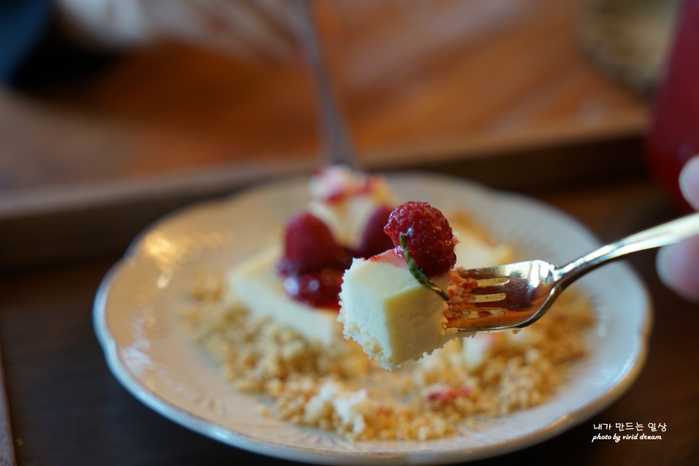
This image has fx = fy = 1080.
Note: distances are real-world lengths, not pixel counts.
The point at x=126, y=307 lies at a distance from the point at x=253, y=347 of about 5 centimetres.
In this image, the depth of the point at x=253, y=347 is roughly 37 centimetres.
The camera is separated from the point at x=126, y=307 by 37 centimetres.
